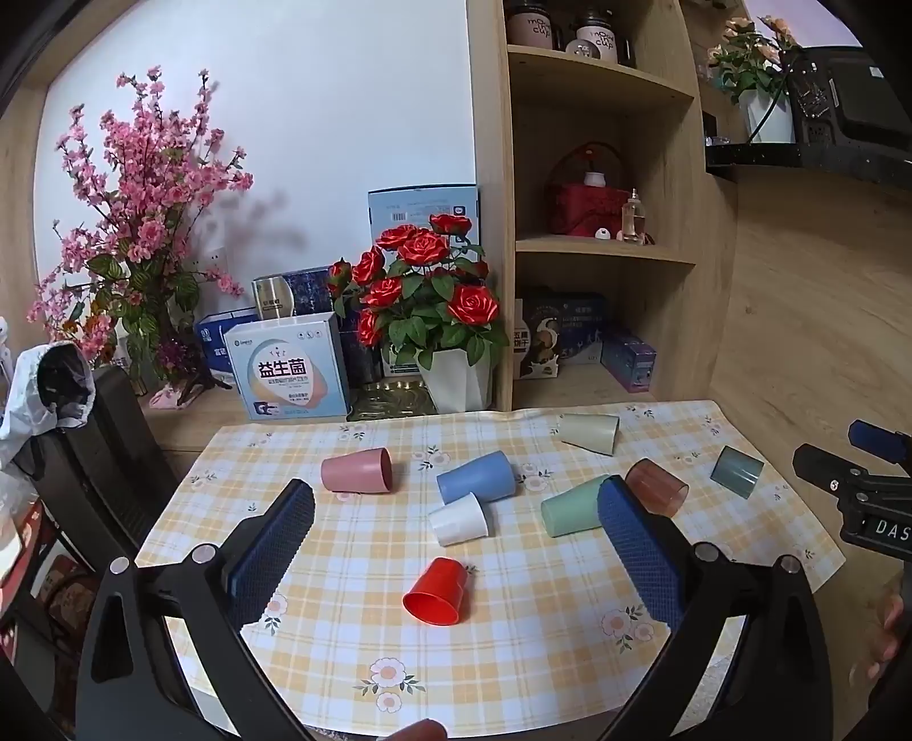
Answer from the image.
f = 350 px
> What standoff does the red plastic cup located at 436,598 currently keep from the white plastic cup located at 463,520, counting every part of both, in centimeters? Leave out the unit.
4.8
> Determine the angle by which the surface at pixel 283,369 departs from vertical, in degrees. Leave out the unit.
1
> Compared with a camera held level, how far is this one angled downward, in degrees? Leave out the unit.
26
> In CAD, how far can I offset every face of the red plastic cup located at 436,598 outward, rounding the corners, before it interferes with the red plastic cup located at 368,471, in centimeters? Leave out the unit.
16.5
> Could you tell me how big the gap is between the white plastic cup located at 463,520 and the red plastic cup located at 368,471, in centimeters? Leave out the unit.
10.1
